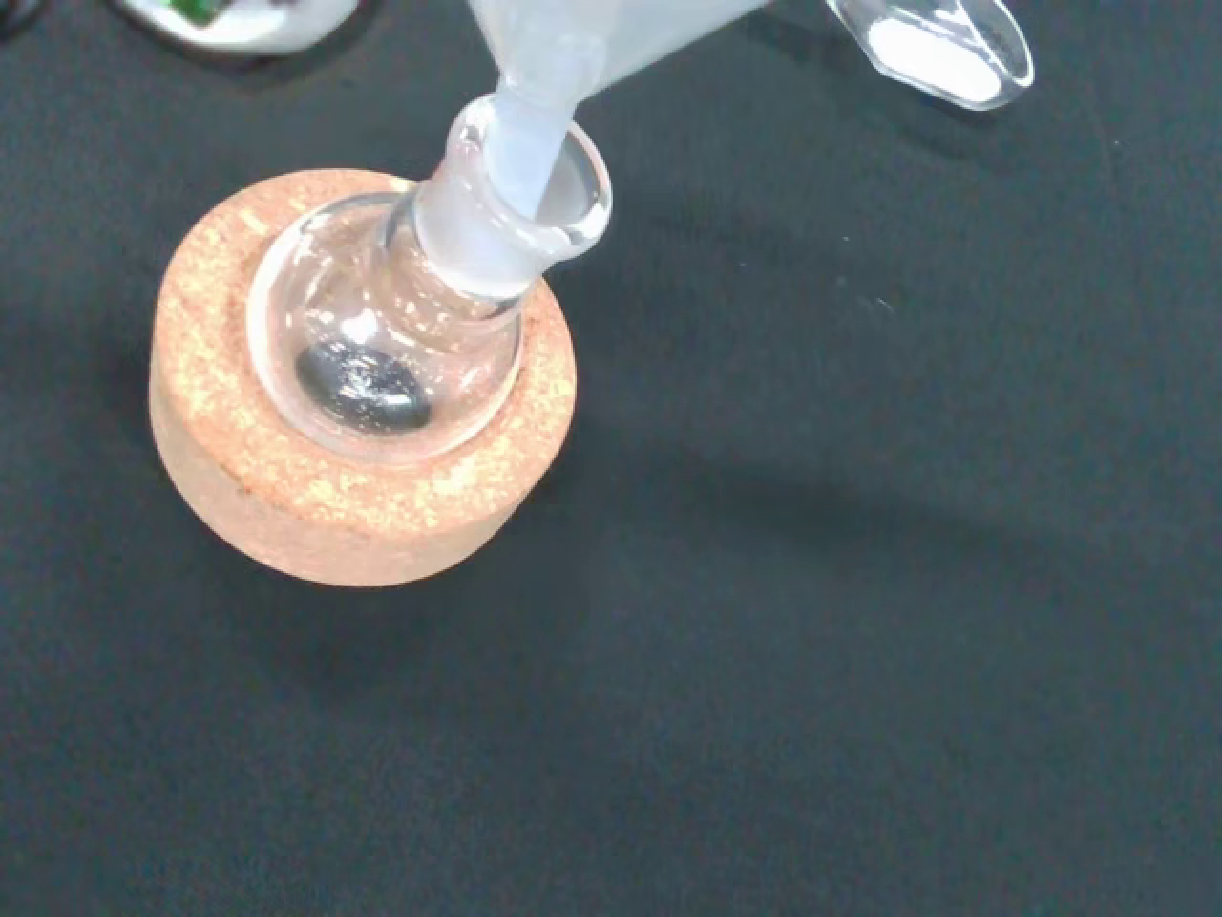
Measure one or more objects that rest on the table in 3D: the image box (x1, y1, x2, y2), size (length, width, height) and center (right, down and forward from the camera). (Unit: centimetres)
- clear glass vial: [248, 97, 611, 464]; [4.7, 3.5, 9.1]; [-4.0, -2.3, 20.3] cm

